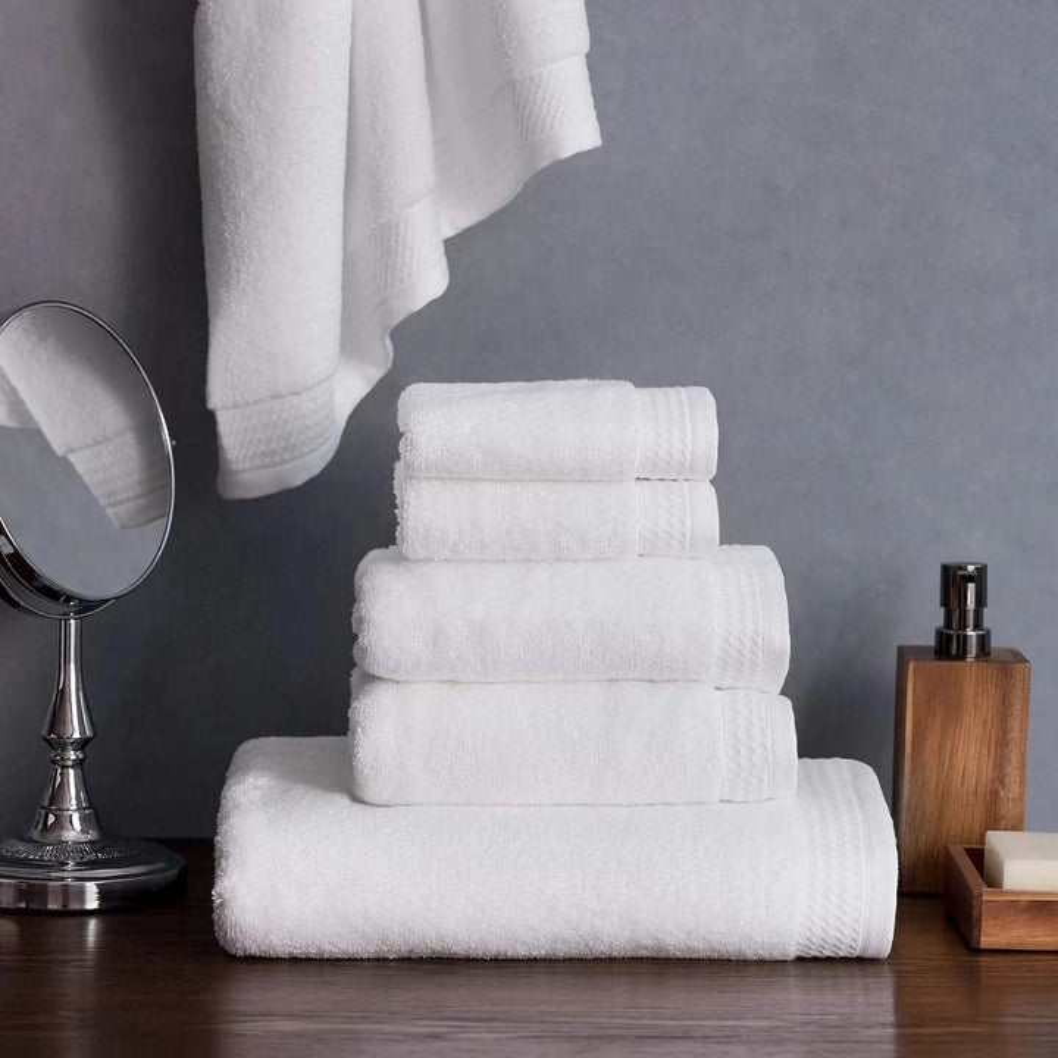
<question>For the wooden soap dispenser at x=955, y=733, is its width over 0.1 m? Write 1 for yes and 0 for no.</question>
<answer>0</answer>
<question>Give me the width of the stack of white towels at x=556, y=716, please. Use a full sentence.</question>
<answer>Edge to edge, the stack of white towels at x=556, y=716 spans 0.32 m.</answer>
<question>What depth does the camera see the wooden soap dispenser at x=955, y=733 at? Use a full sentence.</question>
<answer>The camera depth at the wooden soap dispenser at x=955, y=733 is 1.25 m.</answer>
